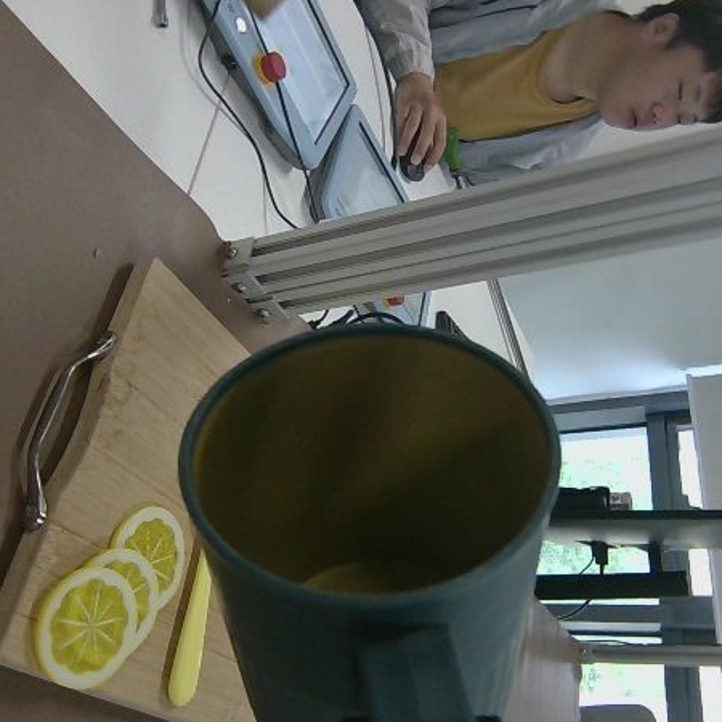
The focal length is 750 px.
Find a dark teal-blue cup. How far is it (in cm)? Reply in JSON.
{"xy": [371, 466], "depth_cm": 20.9}
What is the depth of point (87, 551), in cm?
38.3
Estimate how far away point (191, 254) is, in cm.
51.4
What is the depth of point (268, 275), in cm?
54.0
